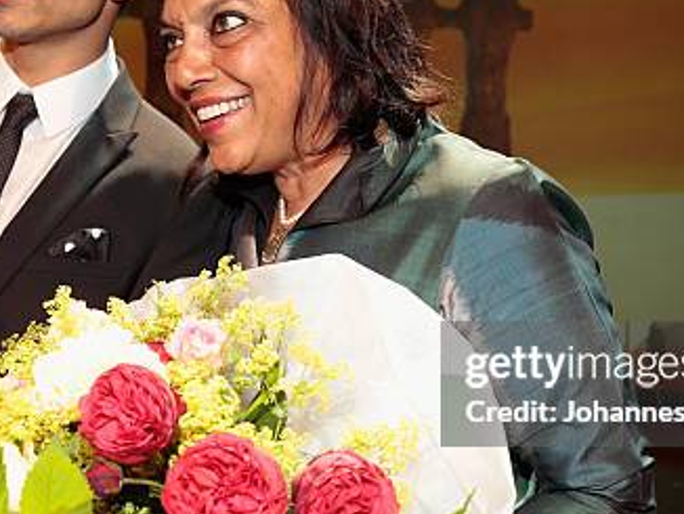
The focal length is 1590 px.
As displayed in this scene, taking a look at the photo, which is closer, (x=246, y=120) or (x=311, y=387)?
(x=311, y=387)

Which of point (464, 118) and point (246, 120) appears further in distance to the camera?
point (464, 118)

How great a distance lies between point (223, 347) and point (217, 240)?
0.63 metres

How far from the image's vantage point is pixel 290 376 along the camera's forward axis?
148cm

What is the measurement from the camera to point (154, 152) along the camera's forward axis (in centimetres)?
214

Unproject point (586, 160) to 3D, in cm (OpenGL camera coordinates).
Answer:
(115, 45, -749)

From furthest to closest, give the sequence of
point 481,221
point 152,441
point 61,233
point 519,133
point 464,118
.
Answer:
point 519,133 > point 464,118 > point 61,233 > point 481,221 > point 152,441

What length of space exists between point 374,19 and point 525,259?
0.35 m

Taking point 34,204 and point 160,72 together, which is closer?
point 34,204

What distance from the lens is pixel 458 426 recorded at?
1450mm

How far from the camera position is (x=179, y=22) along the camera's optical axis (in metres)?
1.81

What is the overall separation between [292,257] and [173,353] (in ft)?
1.37

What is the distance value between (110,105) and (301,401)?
87 cm

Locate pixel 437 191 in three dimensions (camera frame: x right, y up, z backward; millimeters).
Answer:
(107, 73, -1776)

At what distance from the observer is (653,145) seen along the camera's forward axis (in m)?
7.51

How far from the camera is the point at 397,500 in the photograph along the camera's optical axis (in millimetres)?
1366

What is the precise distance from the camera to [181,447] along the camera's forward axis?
1.35 m

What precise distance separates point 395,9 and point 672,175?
19.0 ft

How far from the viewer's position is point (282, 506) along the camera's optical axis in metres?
1.29

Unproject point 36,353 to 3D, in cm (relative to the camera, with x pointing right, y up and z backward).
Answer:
(-28, -9, -148)

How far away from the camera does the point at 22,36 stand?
210cm

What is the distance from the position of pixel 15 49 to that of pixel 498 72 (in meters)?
4.92

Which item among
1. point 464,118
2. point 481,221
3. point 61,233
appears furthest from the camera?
point 464,118
